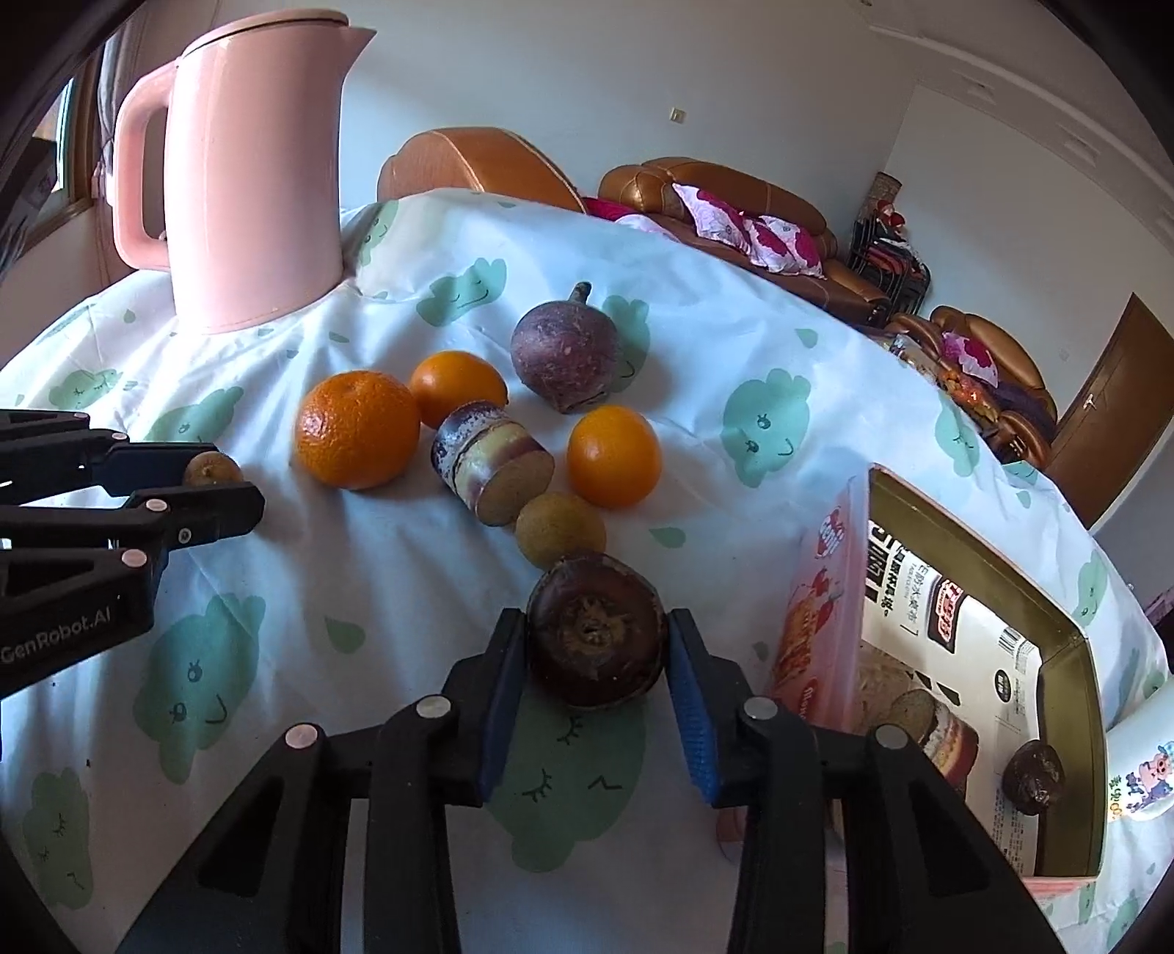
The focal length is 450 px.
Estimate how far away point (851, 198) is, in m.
2.830
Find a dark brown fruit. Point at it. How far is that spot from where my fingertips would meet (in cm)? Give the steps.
Where the fingertips would meet: at (596, 630), depth ≈ 12.9 cm
Dark brown fruit: at (596, 634), depth ≈ 11.0 cm
Ahead = object depth − fingertip depth = 11.0 − 12.9 = -1.9 cm
Right of the fingertips ≈ 0.0 cm
Down from the fingertips ≈ -0.4 cm
Straight-line distance = √(ahead² + right² + down²) = √((-1.9)² + 0.0² + (-0.4)²) = 1.9 cm
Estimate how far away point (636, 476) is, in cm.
16.0
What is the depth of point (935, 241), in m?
2.607
